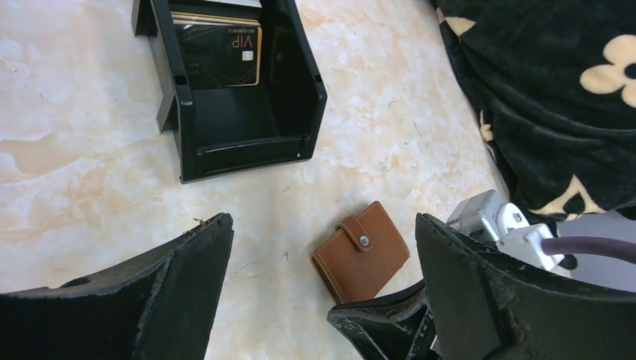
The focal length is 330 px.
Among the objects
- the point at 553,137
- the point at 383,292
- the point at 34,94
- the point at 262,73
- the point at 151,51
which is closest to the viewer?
the point at 34,94

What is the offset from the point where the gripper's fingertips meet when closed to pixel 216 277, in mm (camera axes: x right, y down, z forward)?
(-42, 19, -23)

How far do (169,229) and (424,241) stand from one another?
0.662 ft

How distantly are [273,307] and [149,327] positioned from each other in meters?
0.217

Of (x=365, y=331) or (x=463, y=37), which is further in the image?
(x=463, y=37)

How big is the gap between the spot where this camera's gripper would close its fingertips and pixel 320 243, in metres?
0.181

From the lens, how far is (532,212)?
52.3cm

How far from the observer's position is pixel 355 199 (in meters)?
0.365

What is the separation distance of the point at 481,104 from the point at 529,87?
7.4 centimetres

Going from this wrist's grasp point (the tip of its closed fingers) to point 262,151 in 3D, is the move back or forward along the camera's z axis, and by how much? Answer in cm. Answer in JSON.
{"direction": "forward", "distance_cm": 12.3}

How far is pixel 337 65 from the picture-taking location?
1.333 feet

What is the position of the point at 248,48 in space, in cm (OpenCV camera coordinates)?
(-7.0, -12.3, 30.2)

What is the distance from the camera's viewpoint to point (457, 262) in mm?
102

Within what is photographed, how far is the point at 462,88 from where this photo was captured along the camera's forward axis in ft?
1.849

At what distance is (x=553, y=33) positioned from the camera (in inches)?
18.16

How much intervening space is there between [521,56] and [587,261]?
441mm

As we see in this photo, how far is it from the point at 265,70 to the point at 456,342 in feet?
0.961

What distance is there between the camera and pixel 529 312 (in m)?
0.067

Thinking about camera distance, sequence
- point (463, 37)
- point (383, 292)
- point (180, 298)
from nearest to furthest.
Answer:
point (180, 298)
point (383, 292)
point (463, 37)

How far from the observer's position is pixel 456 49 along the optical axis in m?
0.561

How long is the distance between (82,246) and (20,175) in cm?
6.0

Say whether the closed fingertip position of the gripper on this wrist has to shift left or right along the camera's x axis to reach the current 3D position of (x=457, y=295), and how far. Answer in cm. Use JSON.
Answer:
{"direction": "right", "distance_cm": 4.3}

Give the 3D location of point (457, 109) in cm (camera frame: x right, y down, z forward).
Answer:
(22.4, -11.8, 53.8)

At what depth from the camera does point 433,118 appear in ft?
1.614

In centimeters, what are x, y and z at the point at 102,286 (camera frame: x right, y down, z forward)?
(-4.8, 2.3, 6.9)

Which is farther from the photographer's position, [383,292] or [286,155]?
[383,292]

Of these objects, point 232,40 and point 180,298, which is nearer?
point 180,298
